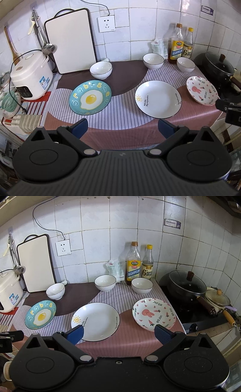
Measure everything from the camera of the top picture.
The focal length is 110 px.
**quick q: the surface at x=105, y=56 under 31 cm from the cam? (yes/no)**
no

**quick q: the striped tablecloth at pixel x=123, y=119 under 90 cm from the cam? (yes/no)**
yes

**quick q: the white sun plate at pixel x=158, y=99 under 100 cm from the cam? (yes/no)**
yes

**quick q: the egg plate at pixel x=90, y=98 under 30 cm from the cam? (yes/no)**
no

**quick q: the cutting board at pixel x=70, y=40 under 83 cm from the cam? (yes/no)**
yes

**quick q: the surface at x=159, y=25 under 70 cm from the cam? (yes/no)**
yes

